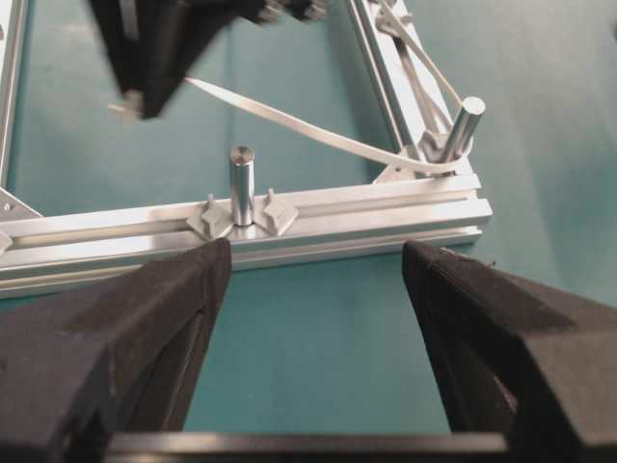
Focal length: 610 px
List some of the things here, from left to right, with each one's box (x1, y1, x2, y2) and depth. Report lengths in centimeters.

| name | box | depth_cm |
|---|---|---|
| aluminum profile frame | [0, 0, 492, 298] | 31.5 |
| metal cylindrical peg | [230, 147, 255, 226] | 28.6 |
| metal cylindrical peg | [440, 96, 486, 162] | 31.5 |

